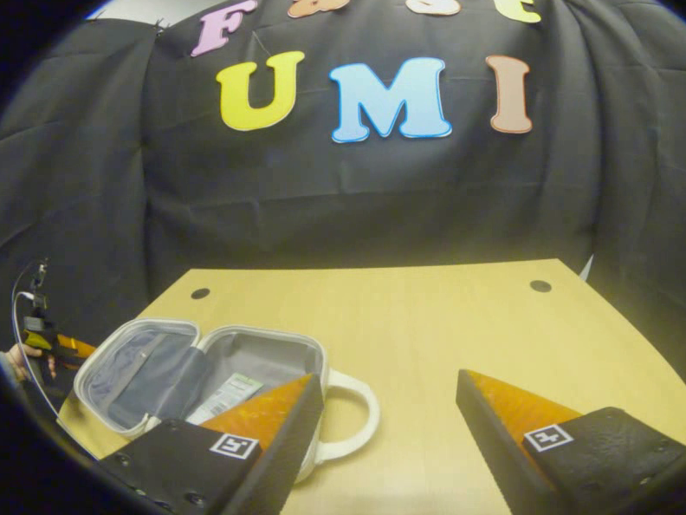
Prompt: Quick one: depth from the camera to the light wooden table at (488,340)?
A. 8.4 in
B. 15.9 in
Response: B

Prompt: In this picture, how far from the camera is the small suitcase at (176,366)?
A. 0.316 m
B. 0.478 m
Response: A

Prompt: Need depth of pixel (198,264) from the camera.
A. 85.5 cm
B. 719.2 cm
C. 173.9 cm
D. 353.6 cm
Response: A

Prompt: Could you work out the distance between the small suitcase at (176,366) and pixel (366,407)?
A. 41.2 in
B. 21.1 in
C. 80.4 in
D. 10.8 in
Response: D

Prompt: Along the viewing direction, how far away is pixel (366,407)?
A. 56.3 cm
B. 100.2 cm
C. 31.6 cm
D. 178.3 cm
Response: C

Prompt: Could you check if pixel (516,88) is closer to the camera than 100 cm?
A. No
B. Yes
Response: B

